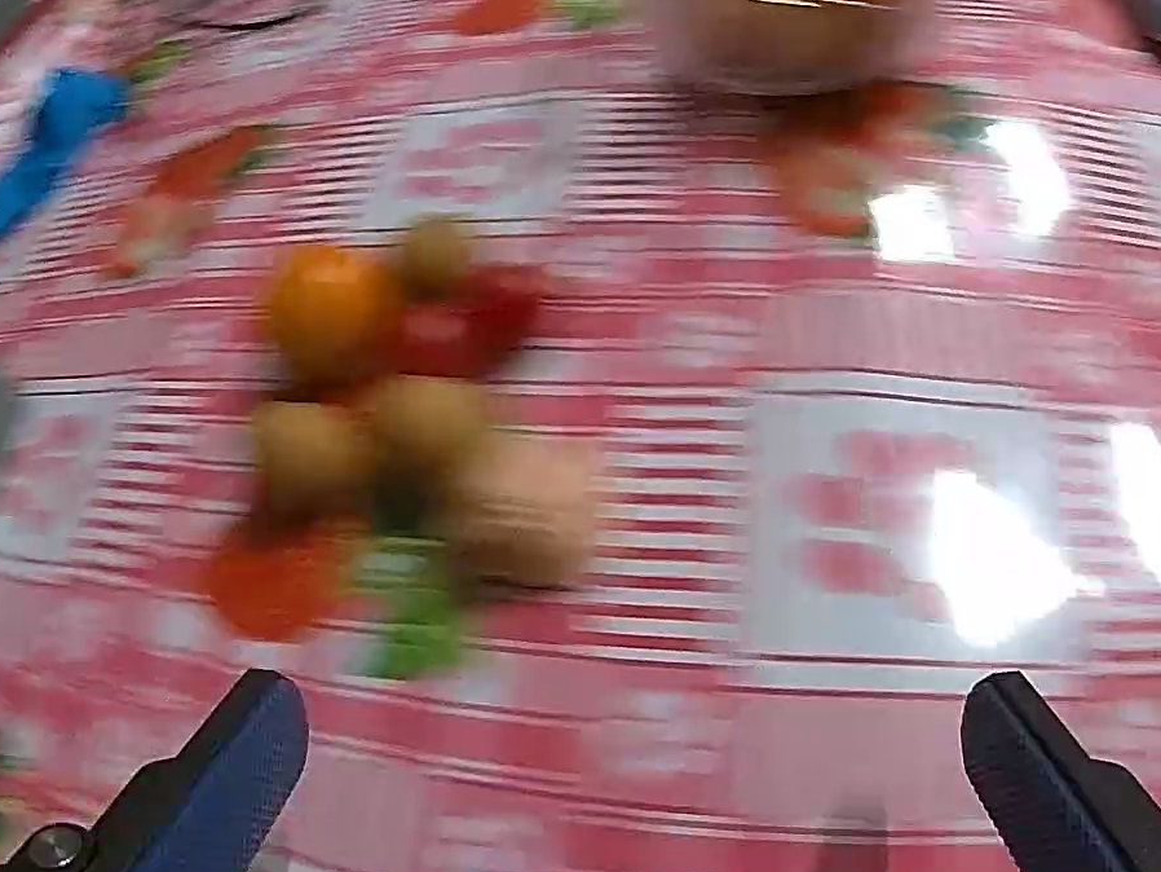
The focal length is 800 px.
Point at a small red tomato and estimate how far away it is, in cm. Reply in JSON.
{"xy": [433, 337], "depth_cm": 18.2}
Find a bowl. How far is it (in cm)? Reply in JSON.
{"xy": [728, 26], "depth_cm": 21.0}
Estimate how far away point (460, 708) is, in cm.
15.2
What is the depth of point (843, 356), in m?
0.183
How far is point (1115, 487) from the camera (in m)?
0.155
